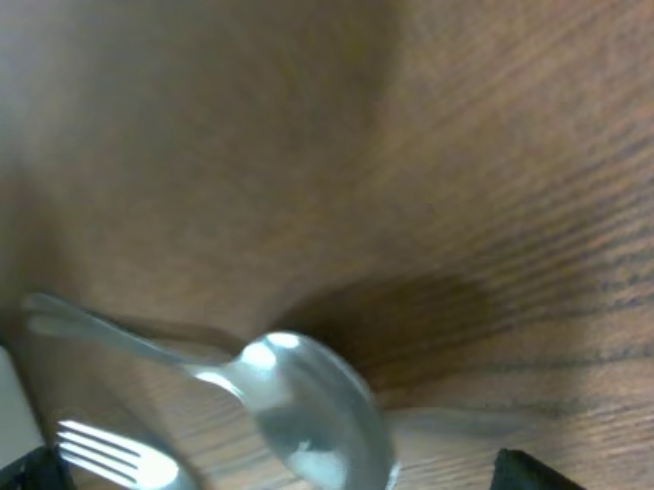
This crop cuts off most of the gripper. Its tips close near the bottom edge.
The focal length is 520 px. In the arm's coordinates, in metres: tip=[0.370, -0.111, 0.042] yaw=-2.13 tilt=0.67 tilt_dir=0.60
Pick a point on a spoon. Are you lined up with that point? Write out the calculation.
Spoon: pixel (301, 390)
Where the gripper would land if it went straight down: (391, 391)
Offset right in the image ≈ -0.019 m
Offset up in the image ≈ 0.000 m
Image right, in the arm's axes = (cos(yaw), sin(yaw)) = (cos(-2.13), sin(-2.13)) = (-0.531, -0.848)
Image up, in the arm's axes = (-sin(yaw), cos(yaw)) = (0.848, -0.531)
Move = offset right × image right + offset up × image up = -0.019 × (-0.531, -0.848) + 0.000 × (0.848, -0.531) = (0.010, 0.016) m
New position = tip + move = (0.370, -0.111) + (0.010, 0.016) = (0.380, -0.095) m
Length of the move = √(0.010² + 0.016²) = 0.019 m
Lined up (within 0.02 m)? 0.019 < 0.02, so yes
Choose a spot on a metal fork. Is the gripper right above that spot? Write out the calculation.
Metal fork: pixel (113, 455)
Where the gripper would land if it went straight down: (391, 391)
Offset right in the image ≈ -0.115 m
Offset up in the image ≈ -0.054 m
Image right, in the arm's axes = (cos(yaw), sin(yaw)) = (cos(-2.13), sin(-2.13)) = (-0.531, -0.848)
Image up, in the arm's axes = (-sin(yaw), cos(yaw)) = (0.848, -0.531)
Move = offset right × image right + offset up × image up = -0.115 × (-0.531, -0.848) + (-0.054) × (0.848, -0.531) = (0.015, 0.126) m
New position = tip + move = (0.370, -0.111) + (0.015, 0.126) = (0.385, 0.015) m
Length of the move = √(0.015² + 0.126²) = 0.127 m
Lined up (within 0.02 m)? 0.127 ≥ 0.02, so no
